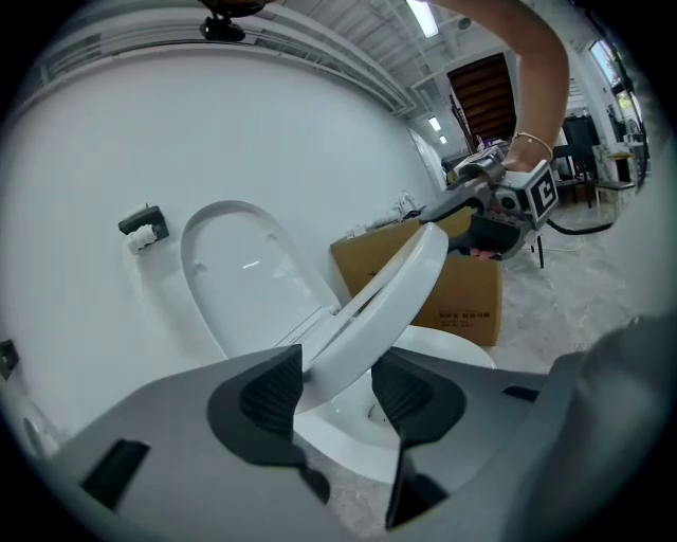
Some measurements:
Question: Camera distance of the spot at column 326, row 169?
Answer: Its depth is about 1008 mm.

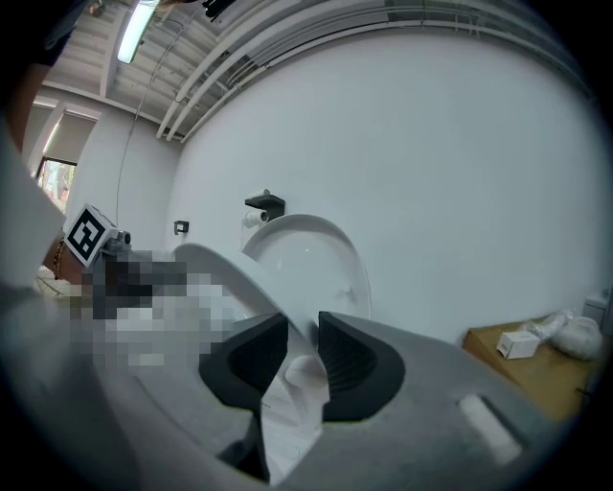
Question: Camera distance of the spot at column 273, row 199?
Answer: Its depth is about 557 mm.

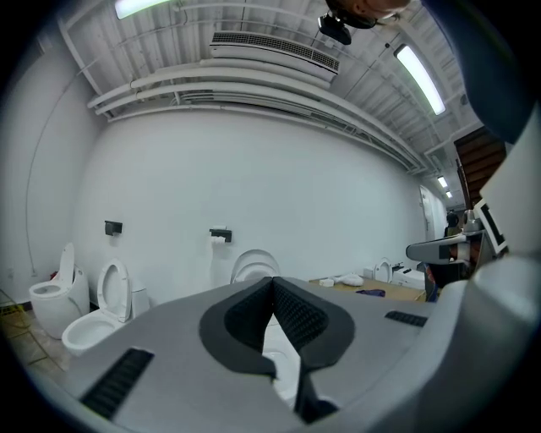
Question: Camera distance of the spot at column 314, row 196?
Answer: Its depth is about 1283 mm.

